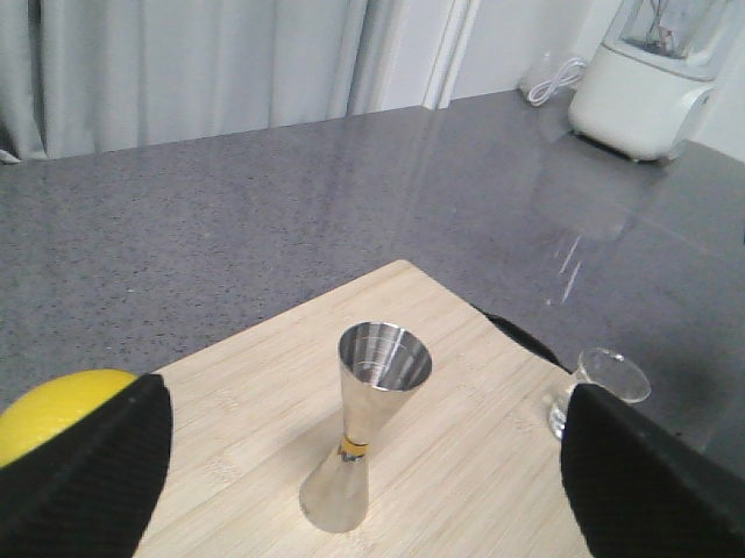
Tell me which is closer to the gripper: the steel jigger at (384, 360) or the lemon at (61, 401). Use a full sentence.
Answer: Checking the steel jigger at (384, 360) against the lemon at (61, 401), the one nearer my gripper is the steel jigger.
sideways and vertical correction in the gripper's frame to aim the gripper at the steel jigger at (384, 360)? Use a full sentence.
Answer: To line the gripper up with the steel jigger at (384, 360) in its own frame, it should move 0.008 m right and 0.080 m down.
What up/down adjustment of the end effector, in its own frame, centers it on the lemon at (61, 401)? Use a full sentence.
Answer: The TCP, moving up or down in the gripper's frame to center on the lemon at (61, 401), needs to go 0.086 m down.
